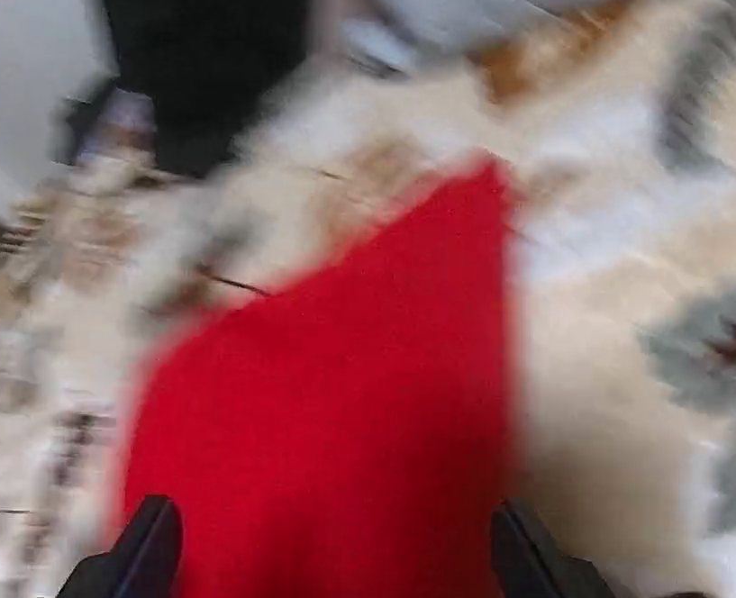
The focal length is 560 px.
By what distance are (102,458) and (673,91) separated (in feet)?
1.40

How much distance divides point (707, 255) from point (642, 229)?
0.03 m

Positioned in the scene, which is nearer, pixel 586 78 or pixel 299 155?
pixel 586 78

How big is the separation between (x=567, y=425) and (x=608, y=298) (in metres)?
0.06

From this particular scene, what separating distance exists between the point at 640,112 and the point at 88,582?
30.2 centimetres

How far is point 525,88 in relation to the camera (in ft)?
1.05

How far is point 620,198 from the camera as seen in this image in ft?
0.77

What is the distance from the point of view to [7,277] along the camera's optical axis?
2.328 feet

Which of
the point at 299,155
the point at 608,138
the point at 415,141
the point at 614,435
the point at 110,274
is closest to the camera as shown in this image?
the point at 614,435

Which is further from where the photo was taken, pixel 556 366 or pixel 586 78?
pixel 586 78

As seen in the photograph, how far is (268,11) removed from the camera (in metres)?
0.47

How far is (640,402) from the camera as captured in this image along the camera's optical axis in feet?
0.59

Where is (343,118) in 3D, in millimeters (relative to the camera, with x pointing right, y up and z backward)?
(-17, 140, -412)

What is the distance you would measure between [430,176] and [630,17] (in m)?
0.17

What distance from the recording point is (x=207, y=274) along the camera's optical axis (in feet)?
1.32

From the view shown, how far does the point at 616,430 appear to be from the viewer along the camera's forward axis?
181mm

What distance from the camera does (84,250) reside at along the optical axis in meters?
0.58

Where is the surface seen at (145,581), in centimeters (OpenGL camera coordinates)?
(-4.1, -5.2, -8.7)

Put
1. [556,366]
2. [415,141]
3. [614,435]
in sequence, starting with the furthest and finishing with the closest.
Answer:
[415,141], [556,366], [614,435]

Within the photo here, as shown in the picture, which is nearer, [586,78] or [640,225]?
[640,225]

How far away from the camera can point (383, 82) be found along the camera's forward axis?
406 mm

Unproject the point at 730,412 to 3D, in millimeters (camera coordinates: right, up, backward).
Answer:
(127, -36, -160)

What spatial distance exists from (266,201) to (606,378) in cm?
29.5
